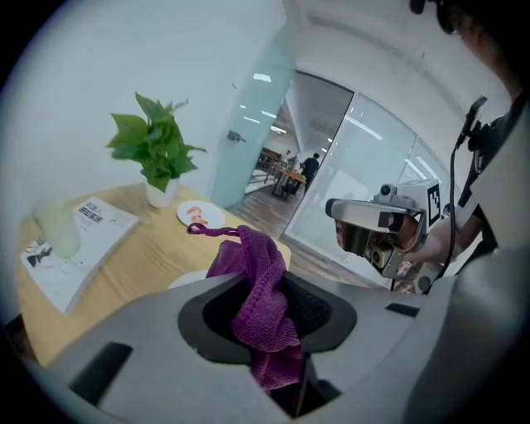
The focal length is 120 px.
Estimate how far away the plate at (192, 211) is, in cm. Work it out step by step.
Actual span ≈ 15.8 cm
Opposite edges: (176, 211), (225, 216)
Span in pixels = √((225 - 176)² + (216 - 211)²) = 49 px
Depth = focal length × actual span / span in pixels = 120 × 15.8 / 49 = 38.7 cm
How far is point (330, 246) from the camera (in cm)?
179.2
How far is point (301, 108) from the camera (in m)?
2.559
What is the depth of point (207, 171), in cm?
103.2
